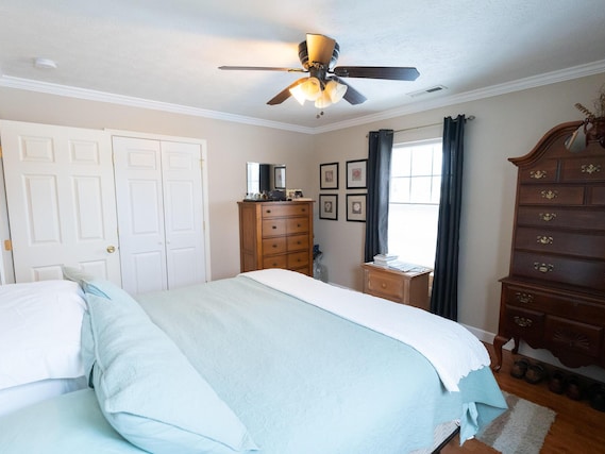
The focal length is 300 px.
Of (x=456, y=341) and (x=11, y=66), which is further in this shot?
(x=11, y=66)

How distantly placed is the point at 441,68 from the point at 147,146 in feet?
9.62

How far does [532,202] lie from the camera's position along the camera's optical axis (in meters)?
2.28

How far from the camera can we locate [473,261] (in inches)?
118

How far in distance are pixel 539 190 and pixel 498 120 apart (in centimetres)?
90

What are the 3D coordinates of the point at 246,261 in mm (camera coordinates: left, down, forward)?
(728, 444, 3980)

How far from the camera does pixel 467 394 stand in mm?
1422

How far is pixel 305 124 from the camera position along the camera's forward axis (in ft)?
14.4

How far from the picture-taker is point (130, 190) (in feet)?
10.5

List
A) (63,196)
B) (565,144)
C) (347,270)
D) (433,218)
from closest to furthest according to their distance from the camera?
(565,144) < (63,196) < (433,218) < (347,270)

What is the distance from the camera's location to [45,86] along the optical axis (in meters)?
2.80

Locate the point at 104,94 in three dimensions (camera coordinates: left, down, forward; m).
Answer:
(1.93, -1.30, 3.04)

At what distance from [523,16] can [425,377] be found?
198cm

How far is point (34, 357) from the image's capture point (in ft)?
3.47

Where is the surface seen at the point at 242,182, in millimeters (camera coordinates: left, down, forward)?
(779, -591, 4029)

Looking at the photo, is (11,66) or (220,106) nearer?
(11,66)

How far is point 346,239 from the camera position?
4.29 m

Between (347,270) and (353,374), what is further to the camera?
(347,270)

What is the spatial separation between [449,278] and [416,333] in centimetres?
186

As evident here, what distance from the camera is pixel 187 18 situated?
5.77ft

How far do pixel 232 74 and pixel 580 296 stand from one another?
3.07m

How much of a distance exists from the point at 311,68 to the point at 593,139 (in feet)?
6.43

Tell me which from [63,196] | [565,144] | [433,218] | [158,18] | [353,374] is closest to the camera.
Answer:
[353,374]
